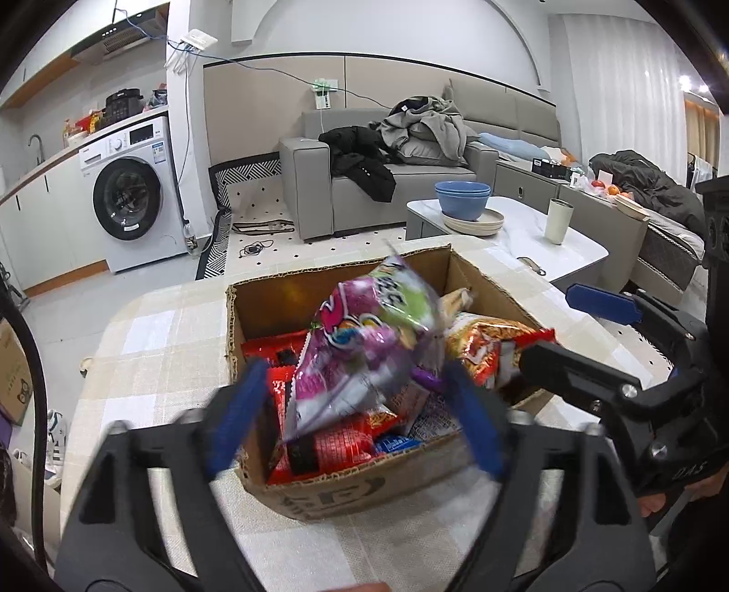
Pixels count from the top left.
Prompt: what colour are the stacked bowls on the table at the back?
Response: blue

Prompt: What distance is pixel (515, 283) from the camera at?
Response: 410 millimetres.

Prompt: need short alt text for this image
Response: Gripper reaching for shiny packets in a carton, inside a home.

Prompt: What's the depth of the cardboard box at (360, 492) in this frame?
Response: 125 millimetres.

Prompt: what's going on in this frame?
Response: A two-jaw gripper is at a carton of snack packets on a table, with a living area and a washing machine in the background.

Prompt: distance the checked tabletop at (155, 337) and the cardboard box at (360, 492)
Response: 324 millimetres.

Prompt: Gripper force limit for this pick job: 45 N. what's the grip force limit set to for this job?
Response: The grip force limit is 45 N.

